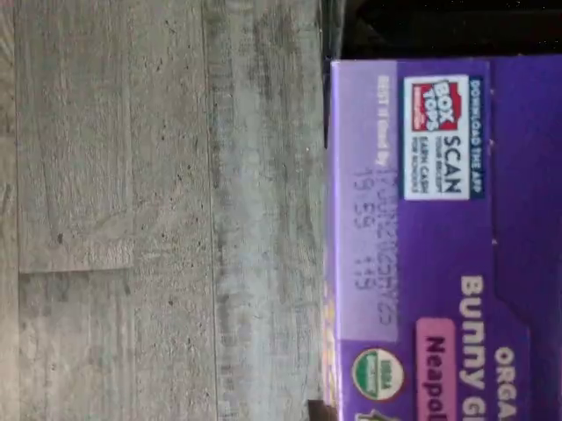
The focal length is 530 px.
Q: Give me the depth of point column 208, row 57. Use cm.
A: 39.0cm
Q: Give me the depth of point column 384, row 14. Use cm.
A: 25.6cm
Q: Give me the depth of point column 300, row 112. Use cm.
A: 38.6cm
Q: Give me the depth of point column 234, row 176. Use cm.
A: 38.4cm
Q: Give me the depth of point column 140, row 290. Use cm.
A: 38.2cm
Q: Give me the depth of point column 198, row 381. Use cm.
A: 37.7cm
